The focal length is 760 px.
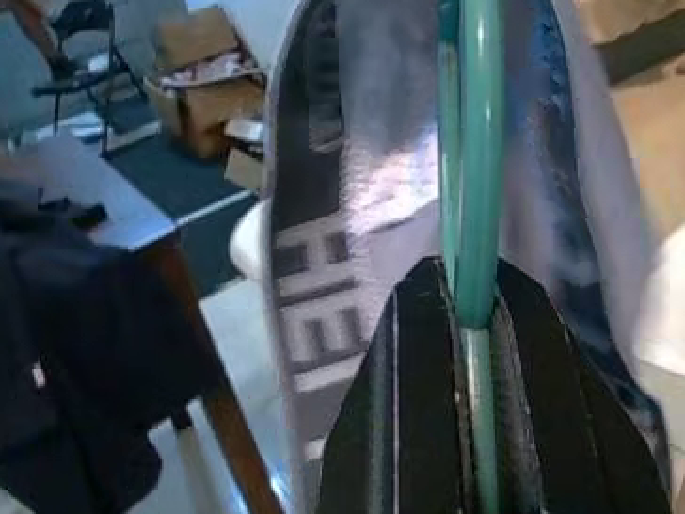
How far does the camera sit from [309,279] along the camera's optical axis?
0.15 meters

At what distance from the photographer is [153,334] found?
0.86m

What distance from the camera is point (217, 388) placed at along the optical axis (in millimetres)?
941

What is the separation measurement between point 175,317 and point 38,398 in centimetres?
15.8

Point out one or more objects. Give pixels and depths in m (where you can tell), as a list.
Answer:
- shirt (341, 226): 0.154 m
- hanger (475, 76)

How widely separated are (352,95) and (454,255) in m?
0.08

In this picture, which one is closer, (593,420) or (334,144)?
(593,420)

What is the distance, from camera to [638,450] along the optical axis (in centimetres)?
7.3

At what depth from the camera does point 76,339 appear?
827mm

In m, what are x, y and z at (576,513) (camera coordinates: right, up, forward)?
(0.020, -0.022, 0.065)

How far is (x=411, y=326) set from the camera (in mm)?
82

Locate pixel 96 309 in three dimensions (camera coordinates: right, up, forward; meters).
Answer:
(-0.256, -0.053, 0.828)

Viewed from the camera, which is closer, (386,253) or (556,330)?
(556,330)

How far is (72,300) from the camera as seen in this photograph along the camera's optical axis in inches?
32.25

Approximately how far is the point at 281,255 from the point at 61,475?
769 mm

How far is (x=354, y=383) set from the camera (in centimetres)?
8.0

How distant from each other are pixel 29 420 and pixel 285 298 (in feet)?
2.33

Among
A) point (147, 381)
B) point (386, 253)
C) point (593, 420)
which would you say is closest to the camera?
point (593, 420)
